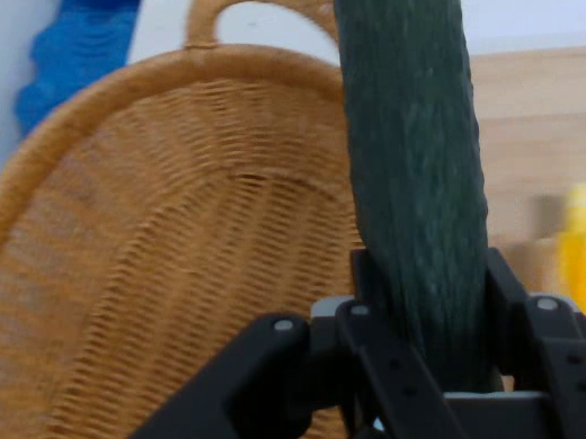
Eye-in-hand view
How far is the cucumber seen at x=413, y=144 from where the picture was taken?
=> Roughly 6.3 in from the viewpoint.
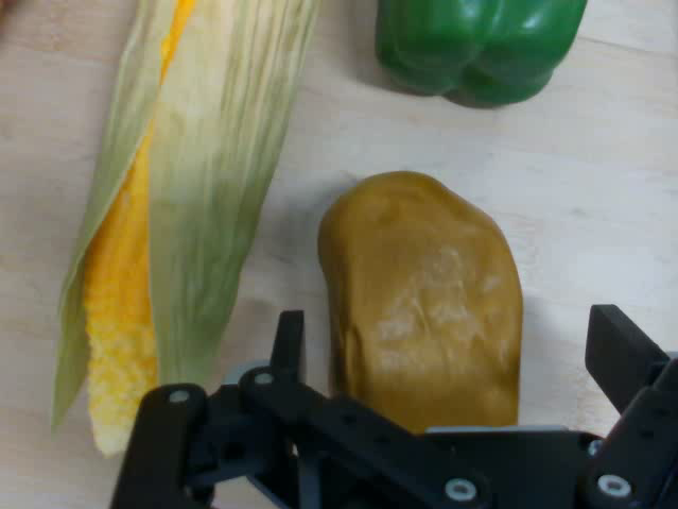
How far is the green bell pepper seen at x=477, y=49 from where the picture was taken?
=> Roughly 7.5 in from the viewpoint.
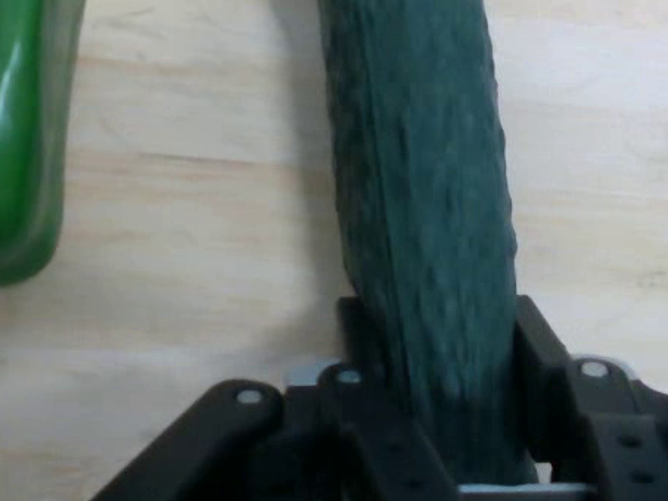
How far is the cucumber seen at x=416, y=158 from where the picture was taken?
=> Roughly 6.9 in from the viewpoint.
